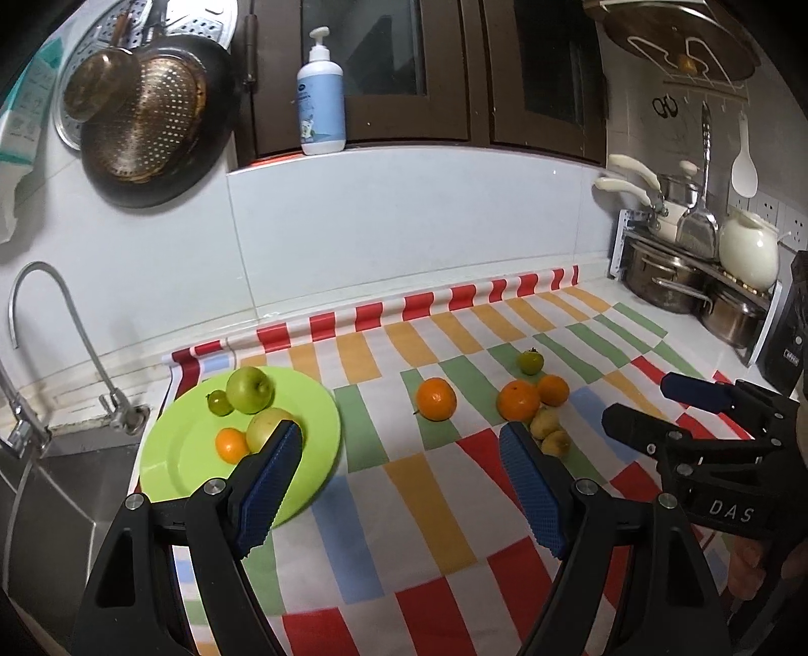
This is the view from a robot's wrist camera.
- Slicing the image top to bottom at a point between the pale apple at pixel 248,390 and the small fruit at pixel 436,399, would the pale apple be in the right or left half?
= left
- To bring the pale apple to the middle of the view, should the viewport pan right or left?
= left
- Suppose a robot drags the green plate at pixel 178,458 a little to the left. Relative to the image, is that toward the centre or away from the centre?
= away from the centre
